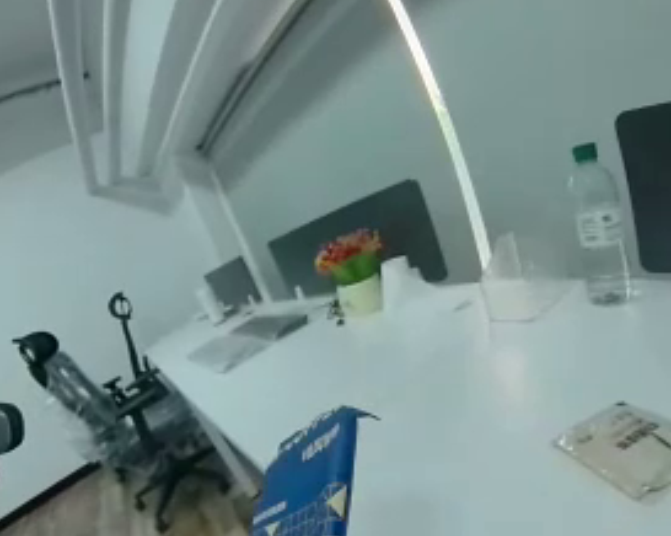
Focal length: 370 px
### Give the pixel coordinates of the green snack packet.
I don't see any green snack packet in this image.

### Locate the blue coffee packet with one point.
308,490

